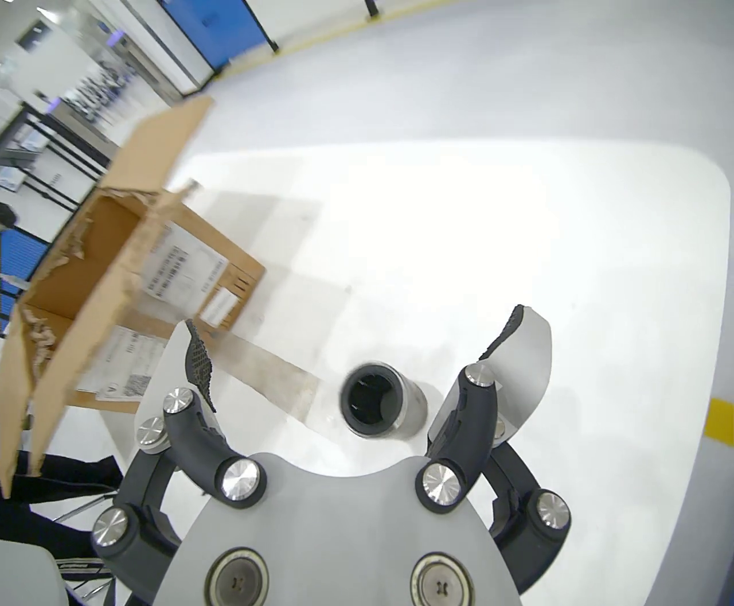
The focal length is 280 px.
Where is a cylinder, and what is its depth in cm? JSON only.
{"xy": [381, 403], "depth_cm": 21.1}
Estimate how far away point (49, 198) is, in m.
2.979
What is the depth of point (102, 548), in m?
0.054
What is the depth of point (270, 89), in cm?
266.6
